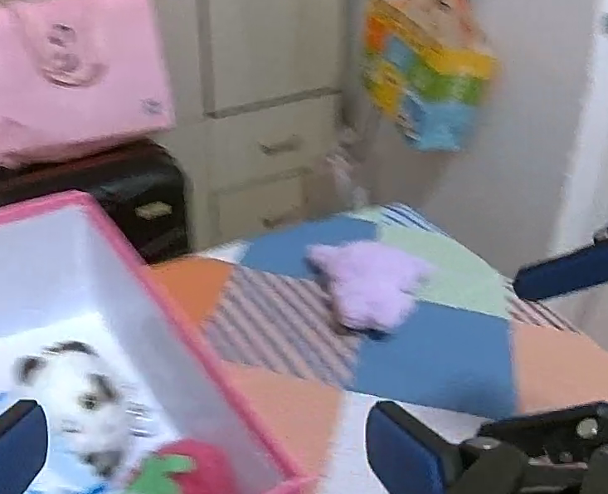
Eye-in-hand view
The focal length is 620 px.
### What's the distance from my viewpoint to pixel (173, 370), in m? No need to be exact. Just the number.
0.34

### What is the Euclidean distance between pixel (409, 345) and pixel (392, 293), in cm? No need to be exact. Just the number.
4

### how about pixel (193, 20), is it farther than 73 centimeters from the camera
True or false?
True

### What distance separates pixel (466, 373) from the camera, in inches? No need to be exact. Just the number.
18

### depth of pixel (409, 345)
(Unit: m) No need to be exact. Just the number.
0.47

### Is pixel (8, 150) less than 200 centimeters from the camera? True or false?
True

